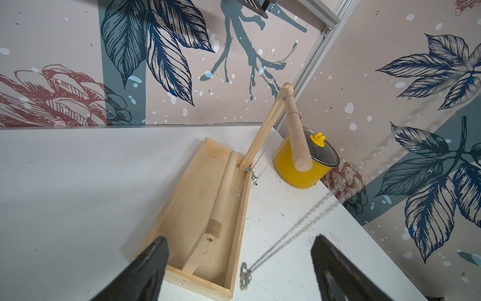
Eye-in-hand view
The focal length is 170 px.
[INFO] the wooden stand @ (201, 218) distance from fingertips (millimeters): 270
